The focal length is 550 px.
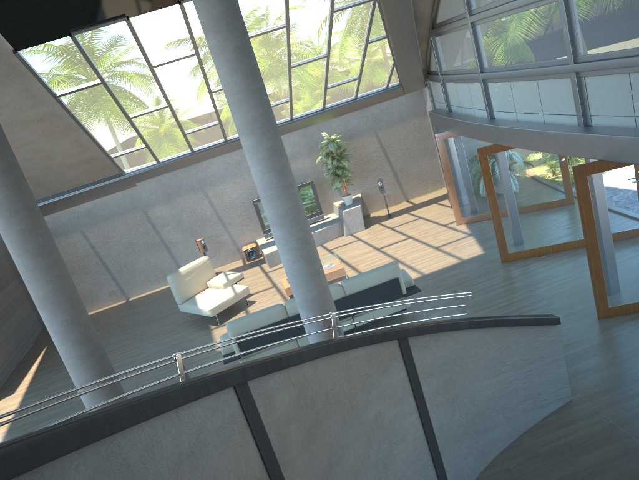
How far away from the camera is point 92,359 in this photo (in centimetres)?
532

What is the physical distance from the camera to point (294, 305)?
7858 millimetres

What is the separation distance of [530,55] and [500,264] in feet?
11.2

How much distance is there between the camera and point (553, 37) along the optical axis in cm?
671

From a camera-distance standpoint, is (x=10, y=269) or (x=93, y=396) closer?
(x=93, y=396)

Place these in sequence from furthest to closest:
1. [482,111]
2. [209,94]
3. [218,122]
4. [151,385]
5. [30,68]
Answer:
[218,122] > [209,94] > [482,111] > [30,68] > [151,385]

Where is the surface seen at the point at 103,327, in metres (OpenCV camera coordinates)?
(-4.79, 1.93, 12.29)

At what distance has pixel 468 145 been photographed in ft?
36.0

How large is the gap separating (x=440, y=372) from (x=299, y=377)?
1835 millimetres

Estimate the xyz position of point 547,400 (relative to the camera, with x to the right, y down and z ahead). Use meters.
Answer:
(2.26, 1.59, 5.48)

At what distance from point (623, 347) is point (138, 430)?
588 centimetres

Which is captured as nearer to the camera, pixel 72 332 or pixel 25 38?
pixel 72 332

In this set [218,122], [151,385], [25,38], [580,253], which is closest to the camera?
[151,385]

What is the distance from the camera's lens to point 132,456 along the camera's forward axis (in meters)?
1.84

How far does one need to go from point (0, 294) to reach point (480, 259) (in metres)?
10.1

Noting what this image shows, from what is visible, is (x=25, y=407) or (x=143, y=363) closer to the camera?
(x=25, y=407)

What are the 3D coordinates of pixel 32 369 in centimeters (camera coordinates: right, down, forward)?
(-579, 260, 1116)

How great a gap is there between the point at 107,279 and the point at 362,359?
1114cm

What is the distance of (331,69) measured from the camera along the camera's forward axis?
10879 mm

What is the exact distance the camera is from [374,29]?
1006 centimetres

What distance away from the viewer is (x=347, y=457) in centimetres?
361

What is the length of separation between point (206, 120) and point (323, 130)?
3.59 meters

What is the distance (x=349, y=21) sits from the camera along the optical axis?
9.54 meters
